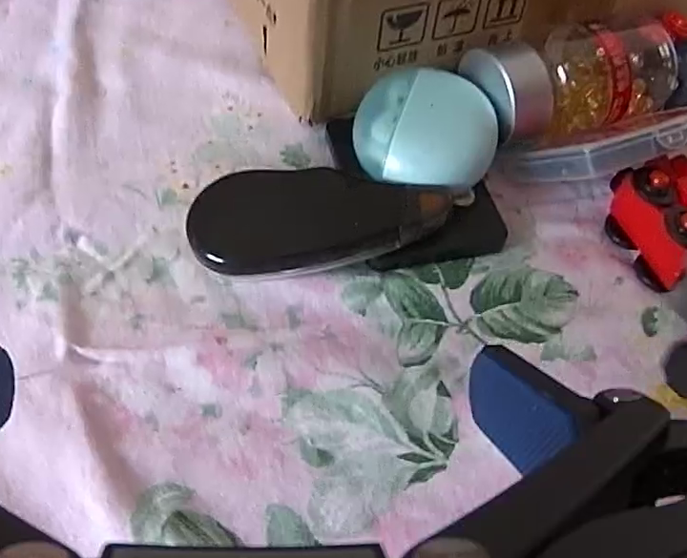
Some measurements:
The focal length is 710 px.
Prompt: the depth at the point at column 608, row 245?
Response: 0.255 meters

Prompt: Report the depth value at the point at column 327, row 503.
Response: 0.193 meters

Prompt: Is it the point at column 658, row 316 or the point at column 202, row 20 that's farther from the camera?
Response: the point at column 202, row 20

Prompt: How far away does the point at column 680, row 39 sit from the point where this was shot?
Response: 0.298 meters

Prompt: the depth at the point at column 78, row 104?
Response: 0.269 meters

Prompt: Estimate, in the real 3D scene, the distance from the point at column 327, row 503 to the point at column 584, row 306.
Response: 0.111 meters

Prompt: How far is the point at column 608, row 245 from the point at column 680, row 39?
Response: 0.123 meters

